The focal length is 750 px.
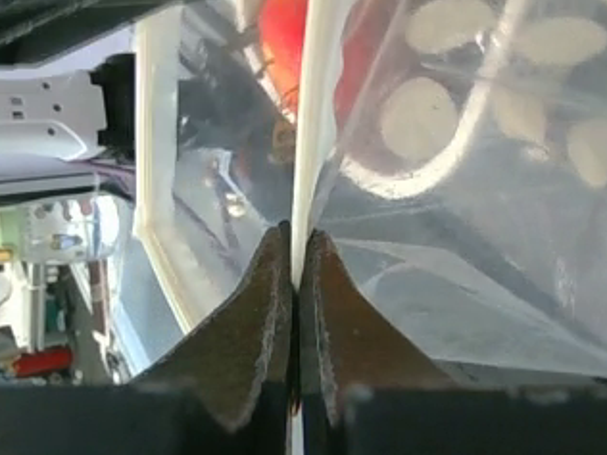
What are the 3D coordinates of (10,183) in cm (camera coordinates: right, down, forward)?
(-36.0, -5.5, 92.4)

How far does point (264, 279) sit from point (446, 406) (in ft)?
0.262

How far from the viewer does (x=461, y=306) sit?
0.384 m

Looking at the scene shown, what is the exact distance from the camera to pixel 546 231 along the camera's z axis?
0.359 metres

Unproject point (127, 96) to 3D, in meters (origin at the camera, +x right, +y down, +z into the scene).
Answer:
(-0.137, -0.102, 0.579)

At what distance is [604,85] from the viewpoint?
1.022 ft

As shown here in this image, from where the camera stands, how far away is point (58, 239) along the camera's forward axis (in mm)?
1044

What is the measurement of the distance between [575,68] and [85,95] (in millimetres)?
376

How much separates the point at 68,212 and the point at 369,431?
3.455 ft

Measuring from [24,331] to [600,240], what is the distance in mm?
1316

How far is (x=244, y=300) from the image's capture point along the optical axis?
10.5 cm

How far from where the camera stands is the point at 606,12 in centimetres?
29.3

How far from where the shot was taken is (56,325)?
148.1 centimetres

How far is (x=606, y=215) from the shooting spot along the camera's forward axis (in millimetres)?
340

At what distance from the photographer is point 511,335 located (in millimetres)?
383

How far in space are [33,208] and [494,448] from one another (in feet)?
3.378

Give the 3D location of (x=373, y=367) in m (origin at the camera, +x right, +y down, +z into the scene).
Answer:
(0.007, 0.015, 0.082)
